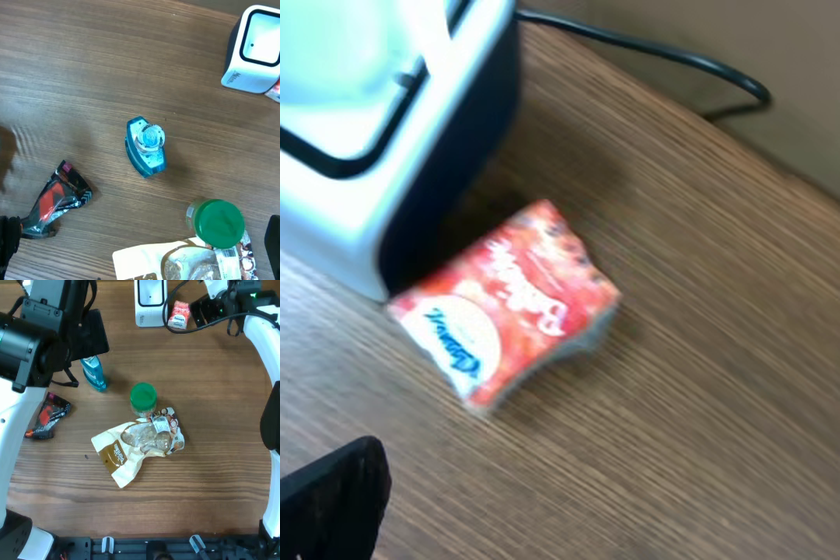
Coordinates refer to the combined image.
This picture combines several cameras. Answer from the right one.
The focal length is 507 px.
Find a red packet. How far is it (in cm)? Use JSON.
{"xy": [504, 305], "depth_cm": 17.7}
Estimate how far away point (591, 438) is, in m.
0.204
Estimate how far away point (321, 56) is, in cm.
15.2
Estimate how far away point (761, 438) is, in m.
0.214
